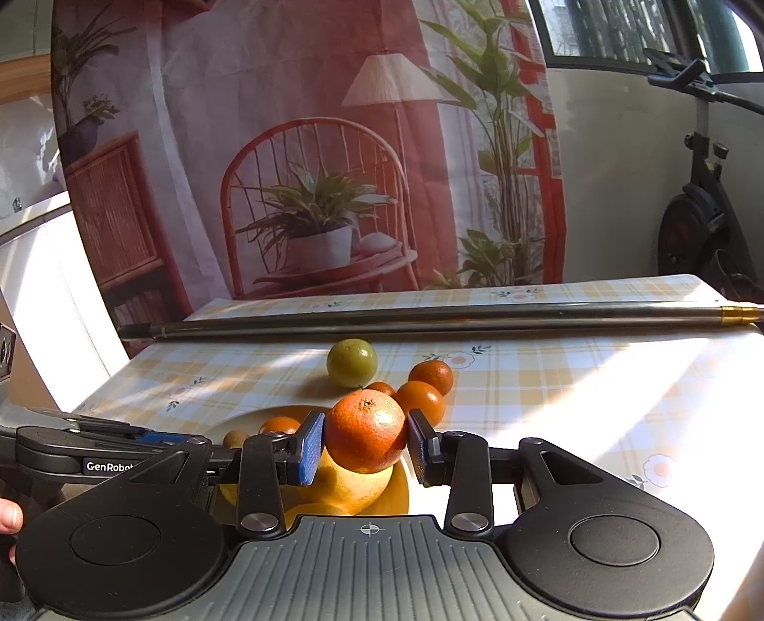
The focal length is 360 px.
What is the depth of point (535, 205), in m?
0.846
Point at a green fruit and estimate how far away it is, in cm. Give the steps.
Location: (351, 361)
Endpoints: (326, 363), (377, 363)
Apparent size = 377 - 326 = 51 px
True size: about 4.6 cm
Distance from the camera = focal length * true size / apparent size = 360 * 4.6 / 51 = 32.5 cm
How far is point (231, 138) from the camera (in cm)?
60.4
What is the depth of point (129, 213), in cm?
59.3
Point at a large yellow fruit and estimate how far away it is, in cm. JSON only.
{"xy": [340, 488], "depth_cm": 18.0}
